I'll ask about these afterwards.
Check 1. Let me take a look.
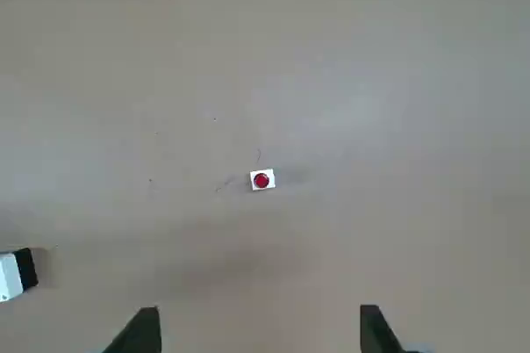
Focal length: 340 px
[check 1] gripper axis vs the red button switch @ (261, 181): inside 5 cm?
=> yes
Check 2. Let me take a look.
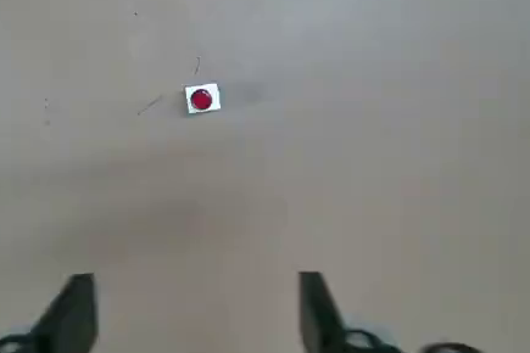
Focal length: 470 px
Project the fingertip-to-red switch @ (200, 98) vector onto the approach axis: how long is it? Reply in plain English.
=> The approach depth from the fingertips to the red switch @ (200, 98) is about 35.9 cm.
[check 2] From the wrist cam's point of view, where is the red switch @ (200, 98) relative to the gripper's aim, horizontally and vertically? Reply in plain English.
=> The horizontal and vertical correction to target the red switch @ (200, 98) is 2.1 cm to the left and 3.7 cm up.
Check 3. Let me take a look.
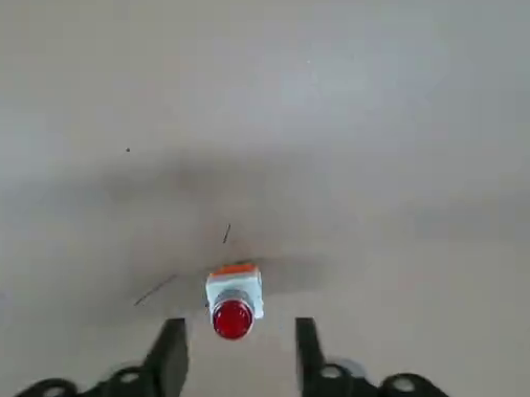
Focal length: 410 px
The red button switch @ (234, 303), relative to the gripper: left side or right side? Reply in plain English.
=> To grasp the red button switch @ (234, 303), the jaws have to slide left.
